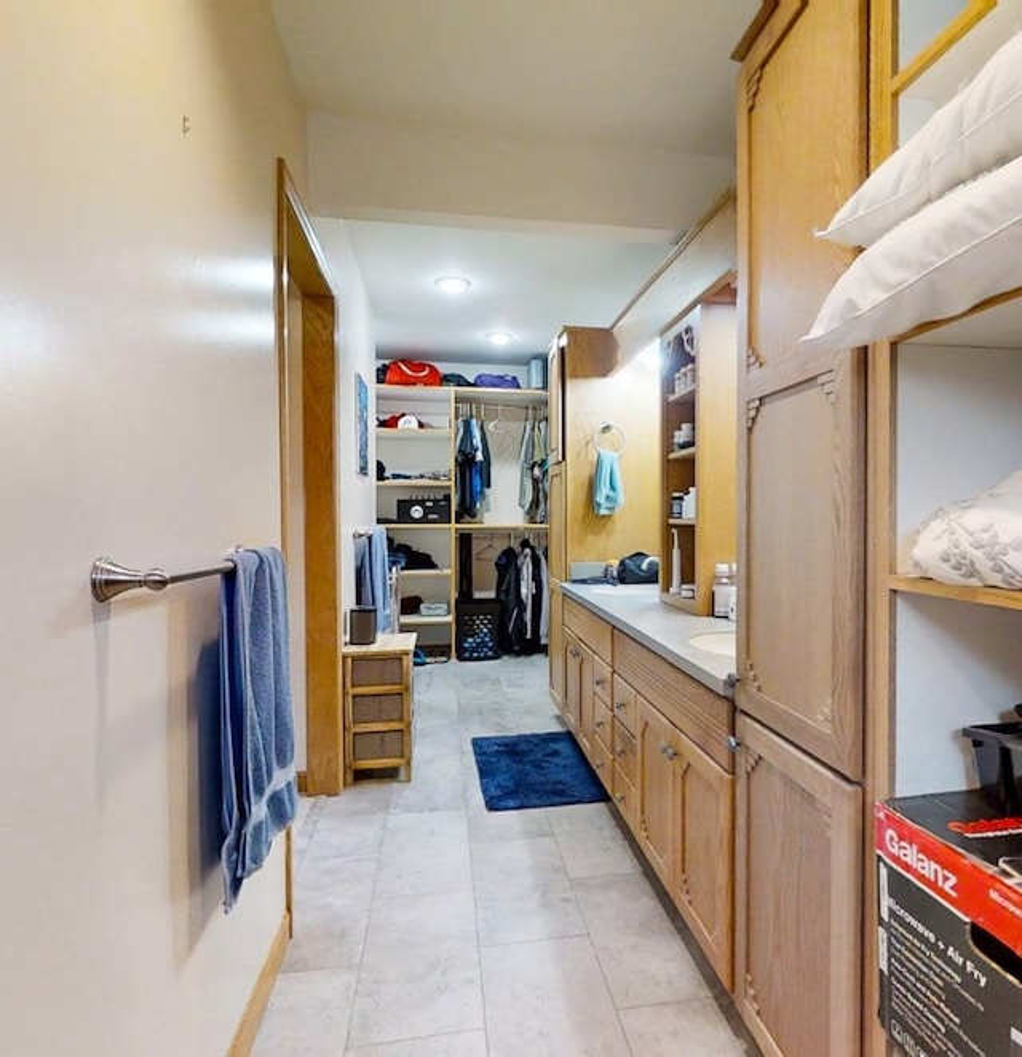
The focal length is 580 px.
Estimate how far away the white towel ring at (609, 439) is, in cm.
355.1
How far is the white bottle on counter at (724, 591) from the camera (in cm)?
232.6
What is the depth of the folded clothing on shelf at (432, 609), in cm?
514.8
